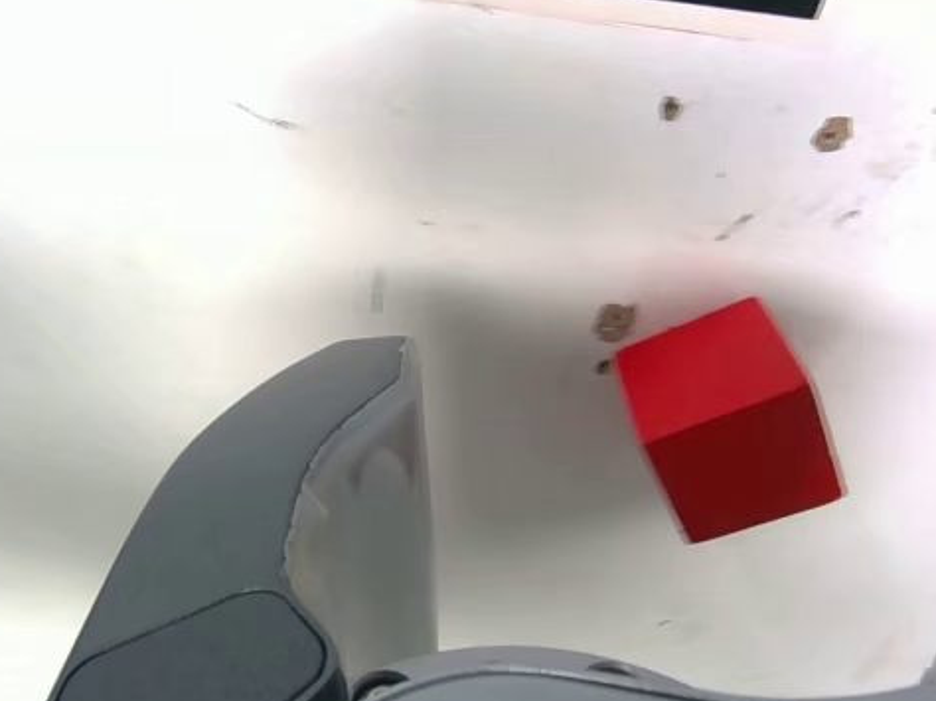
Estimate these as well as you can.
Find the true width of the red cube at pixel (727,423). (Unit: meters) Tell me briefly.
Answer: 0.039 m, roughly.
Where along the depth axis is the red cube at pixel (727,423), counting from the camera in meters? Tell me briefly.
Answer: That's 0.180 m.
